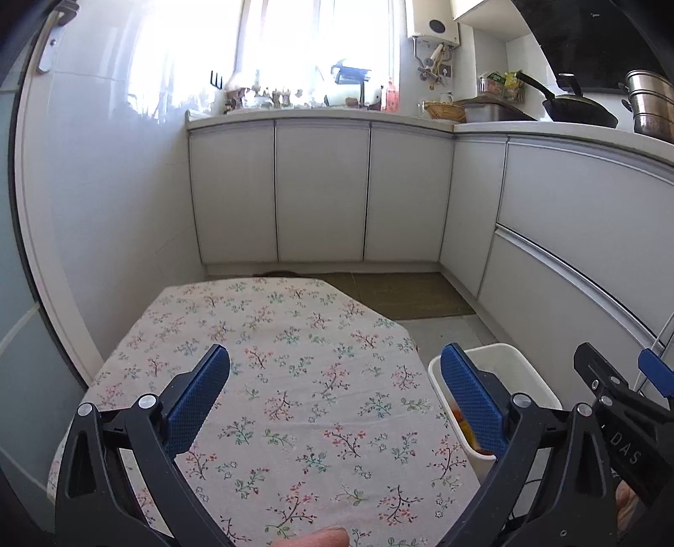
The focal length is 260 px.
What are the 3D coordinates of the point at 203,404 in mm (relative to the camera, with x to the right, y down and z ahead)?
(-50, 48, 79)

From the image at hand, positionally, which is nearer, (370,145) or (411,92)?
(370,145)

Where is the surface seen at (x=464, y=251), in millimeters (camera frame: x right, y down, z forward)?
(559, -105, 1044)

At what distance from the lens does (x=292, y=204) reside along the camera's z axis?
3.608 feet

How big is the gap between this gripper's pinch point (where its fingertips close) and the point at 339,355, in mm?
332

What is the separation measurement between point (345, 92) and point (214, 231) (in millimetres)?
1041

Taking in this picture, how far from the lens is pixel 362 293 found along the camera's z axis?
1.150 meters

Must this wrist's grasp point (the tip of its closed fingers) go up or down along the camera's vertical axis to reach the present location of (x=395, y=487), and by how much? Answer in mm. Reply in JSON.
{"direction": "down", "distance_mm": 219}

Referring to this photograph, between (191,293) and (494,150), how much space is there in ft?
3.574

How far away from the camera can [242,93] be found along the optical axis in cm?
127.8

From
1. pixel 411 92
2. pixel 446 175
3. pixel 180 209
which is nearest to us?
pixel 180 209

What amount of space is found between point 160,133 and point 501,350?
122.7cm

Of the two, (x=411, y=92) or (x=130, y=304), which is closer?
(x=130, y=304)

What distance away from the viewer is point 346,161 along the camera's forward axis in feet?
3.393

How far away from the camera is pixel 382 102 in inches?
54.77

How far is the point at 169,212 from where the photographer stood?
0.852m

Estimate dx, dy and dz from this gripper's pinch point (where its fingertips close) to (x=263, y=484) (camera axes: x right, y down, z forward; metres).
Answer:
(-0.087, 0.216, 0.097)

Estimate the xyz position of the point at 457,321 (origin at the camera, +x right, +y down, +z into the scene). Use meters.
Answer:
(0.493, 0.187, 0.968)

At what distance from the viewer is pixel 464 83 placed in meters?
1.168

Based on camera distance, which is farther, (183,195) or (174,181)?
(183,195)

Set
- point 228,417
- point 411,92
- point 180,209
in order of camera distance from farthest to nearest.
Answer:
point 411,92, point 180,209, point 228,417

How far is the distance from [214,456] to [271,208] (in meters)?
1.010

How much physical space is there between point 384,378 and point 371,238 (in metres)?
0.883

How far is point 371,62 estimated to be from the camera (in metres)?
1.310

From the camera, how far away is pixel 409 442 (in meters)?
0.287

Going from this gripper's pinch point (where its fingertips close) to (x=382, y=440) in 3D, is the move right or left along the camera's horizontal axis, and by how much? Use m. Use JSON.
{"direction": "right", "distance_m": 0.062}

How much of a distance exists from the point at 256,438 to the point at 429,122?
123.8 centimetres
